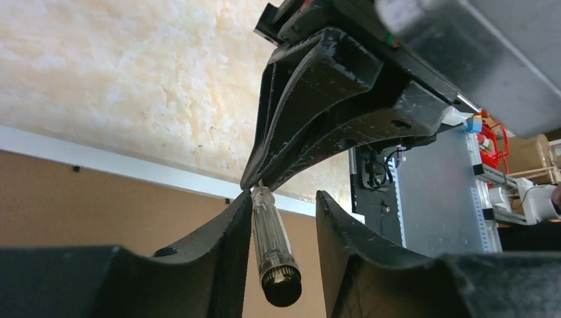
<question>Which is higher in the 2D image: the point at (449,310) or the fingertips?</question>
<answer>The fingertips.</answer>
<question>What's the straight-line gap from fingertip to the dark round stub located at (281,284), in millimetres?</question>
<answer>55 mm.</answer>
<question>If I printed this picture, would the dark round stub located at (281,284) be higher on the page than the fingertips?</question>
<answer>No.</answer>
